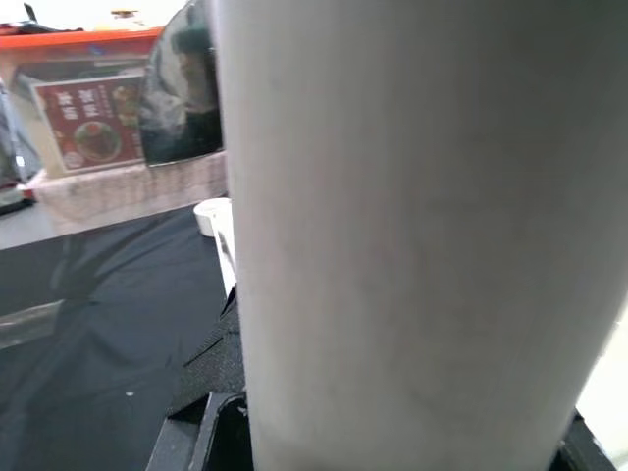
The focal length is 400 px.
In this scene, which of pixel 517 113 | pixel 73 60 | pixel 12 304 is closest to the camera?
pixel 517 113

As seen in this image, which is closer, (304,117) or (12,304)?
(304,117)

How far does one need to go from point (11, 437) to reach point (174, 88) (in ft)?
2.43

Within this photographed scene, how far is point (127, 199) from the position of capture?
2.858ft

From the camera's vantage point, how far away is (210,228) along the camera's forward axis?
1.595ft

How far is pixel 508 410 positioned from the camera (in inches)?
2.10

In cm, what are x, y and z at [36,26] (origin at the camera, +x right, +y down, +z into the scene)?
(-55.7, -40.6, 78.5)

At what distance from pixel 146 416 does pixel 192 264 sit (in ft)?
0.65

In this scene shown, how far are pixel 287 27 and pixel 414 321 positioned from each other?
0.115ft

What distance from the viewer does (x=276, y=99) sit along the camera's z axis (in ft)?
0.14

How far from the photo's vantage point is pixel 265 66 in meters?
0.04

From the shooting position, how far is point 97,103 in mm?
815

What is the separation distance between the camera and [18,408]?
0.969 ft

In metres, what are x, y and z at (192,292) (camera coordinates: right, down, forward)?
(-0.126, 0.063, 0.401)

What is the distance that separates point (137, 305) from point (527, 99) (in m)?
0.41

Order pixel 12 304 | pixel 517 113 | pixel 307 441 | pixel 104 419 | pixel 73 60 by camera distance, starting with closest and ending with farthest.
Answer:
pixel 517 113
pixel 307 441
pixel 104 419
pixel 12 304
pixel 73 60

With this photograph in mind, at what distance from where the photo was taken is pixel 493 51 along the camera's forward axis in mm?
37

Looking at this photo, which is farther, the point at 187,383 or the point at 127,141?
the point at 127,141

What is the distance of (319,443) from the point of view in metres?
0.06

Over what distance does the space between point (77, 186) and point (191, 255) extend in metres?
0.53

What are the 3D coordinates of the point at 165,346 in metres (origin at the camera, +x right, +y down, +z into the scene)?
(-0.130, 0.099, 0.338)

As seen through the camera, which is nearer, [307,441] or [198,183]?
[307,441]

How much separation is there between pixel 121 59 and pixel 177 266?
57.6 centimetres
